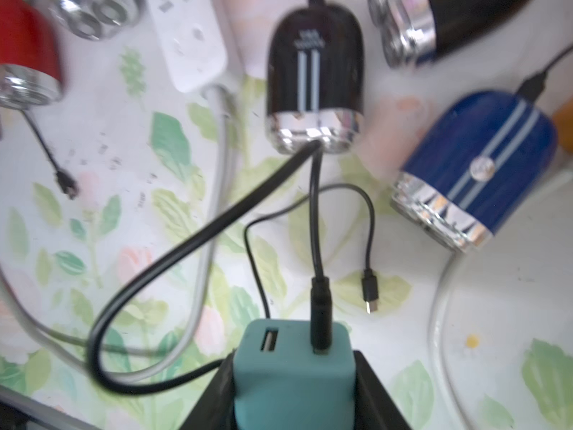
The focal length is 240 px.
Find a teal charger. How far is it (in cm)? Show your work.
Location: (293, 386)
Edges: (233, 374), (355, 374)
Apparent span = 355 − 233 = 122 px
Actual span ≈ 3.8 cm
Depth = focal length × actual span / apparent span = 240 × 3.8 / 122 = 7.5 cm
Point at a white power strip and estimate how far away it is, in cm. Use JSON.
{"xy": [191, 23], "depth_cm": 14.5}
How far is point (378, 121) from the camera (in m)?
0.149
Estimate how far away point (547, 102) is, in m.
0.129
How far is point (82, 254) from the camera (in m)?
0.216
